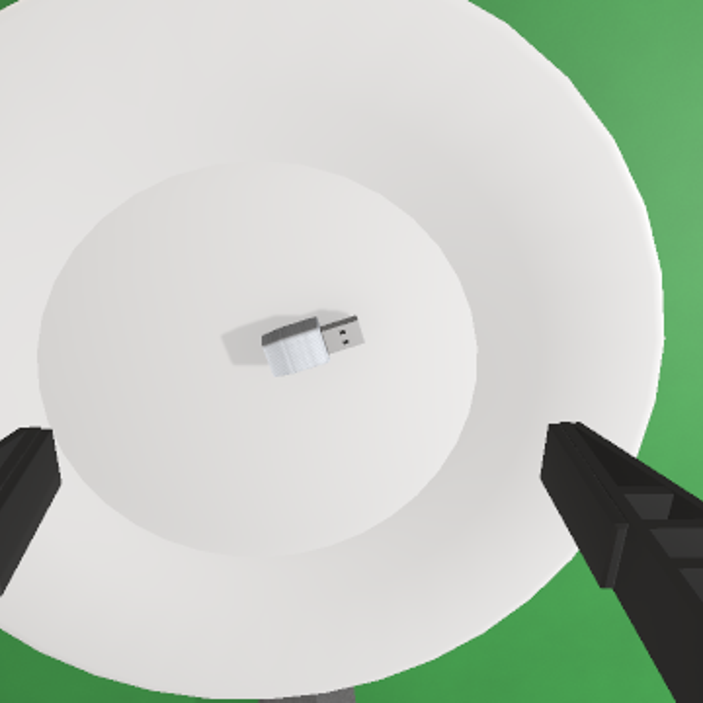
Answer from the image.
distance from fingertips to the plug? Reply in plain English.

The straight-line distance between the gripper tips and the plug is 10.2 centimetres.

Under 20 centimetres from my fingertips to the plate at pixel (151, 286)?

yep

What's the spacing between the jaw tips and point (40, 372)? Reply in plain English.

Point (40, 372) lies roughly 13.9 centimetres from the fingertips.

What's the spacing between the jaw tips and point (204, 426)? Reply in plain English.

Point (204, 426) lies roughly 12.7 centimetres from the fingertips.

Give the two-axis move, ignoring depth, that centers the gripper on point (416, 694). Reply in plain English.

The in-plane displacement between the gripper axis and point (416, 694) amounts to 4.9 centimetres right and 19.6 centimetres down.

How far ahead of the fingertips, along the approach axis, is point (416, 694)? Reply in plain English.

For the fingertips to be even with point (416, 694), the arm must advance 11.5 centimetres.

